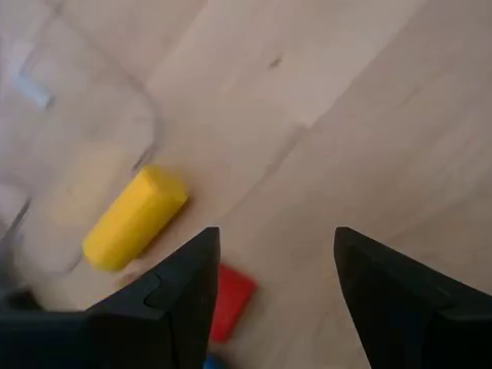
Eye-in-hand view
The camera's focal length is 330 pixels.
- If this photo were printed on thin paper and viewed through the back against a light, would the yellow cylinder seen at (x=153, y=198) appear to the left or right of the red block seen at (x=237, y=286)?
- right
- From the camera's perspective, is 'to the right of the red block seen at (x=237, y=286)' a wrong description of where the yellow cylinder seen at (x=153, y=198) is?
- yes
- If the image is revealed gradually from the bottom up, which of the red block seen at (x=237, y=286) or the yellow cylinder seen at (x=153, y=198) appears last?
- the yellow cylinder
